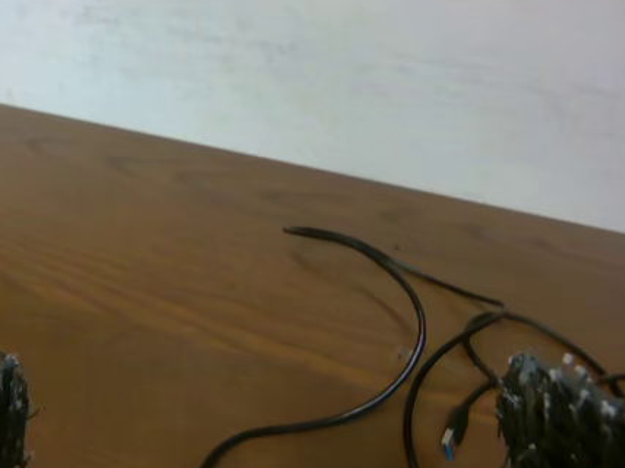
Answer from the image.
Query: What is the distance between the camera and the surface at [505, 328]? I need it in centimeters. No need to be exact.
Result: 41 cm or so.
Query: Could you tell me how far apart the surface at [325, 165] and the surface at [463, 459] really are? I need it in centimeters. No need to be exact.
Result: Close to 40 cm.
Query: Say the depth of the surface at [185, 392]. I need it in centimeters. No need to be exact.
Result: I'd estimate 29 cm.
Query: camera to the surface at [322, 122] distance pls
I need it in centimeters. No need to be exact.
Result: Looks like 58 cm.
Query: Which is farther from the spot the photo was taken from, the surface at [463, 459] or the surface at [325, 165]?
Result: The surface at [325, 165].
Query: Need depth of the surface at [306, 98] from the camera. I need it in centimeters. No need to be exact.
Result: 57 cm.
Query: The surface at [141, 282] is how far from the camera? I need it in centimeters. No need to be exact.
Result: About 37 cm.
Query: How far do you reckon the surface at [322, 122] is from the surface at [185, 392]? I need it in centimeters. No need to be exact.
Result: Around 39 cm.
